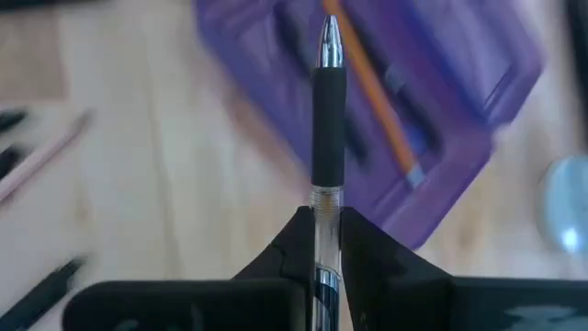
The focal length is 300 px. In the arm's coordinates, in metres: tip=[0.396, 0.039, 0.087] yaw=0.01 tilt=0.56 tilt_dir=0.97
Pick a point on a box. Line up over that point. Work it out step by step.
Box: at (478, 138)
Where the gripper would land: (260, 207)
Offset right in the image ≈ 0.176 m
Offset up in the image ≈ 0.055 m
Image right, in the arm's axes = (cos(yaw), sin(yaw)) = (cos(0.01), sin(0.01)) = (1.000, 0.010)
Image up, in the arm's axes = (-sin(yaw), cos(yaw)) = (-0.010, 1.000)
Move = offset right × image right + offset up × image up = 0.176 × (1.000, 0.010) + 0.055 × (-0.010, 1.000) = (0.175, 0.057) m
Goal = tip + move = (0.396, 0.039) + (0.175, 0.057) = (0.571, 0.096) m
Length of the move = √(0.175² + 0.057²) = 0.184 m
Lined up already (within 0.02 m)? 0.184 ≥ 0.02, so no
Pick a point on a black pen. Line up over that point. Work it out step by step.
Black pen: at (328, 119)
Where the gripper would land: (260, 207)
Offset right in the image ≈ -0.006 m, ignoring height (the point only appears right of the landing spot because of the viewpoint)
Offset up in the image ≈ 0.033 m
Image right, in the arm's axes = (cos(yaw), sin(yaw)) = (cos(0.01), sin(0.01)) = (1.000, 0.010)
Image up, in the arm's axes = (-sin(yaw), cos(yaw)) = (-0.010, 1.000)
Move = offset right × image right + offset up × image up = -0.006 × (1.000, 0.010) + 0.033 × (-0.010, 1.000) = (-0.006, 0.033) m
Goal = tip + move = (0.396, 0.039) + (-0.006, 0.033) = (0.390, 0.072) m
Length of the move = √((-0.006)² + 0.033²) = 0.034 m
Lined up already (within 0.02 m)? 0.034 ≥ 0.02, so no
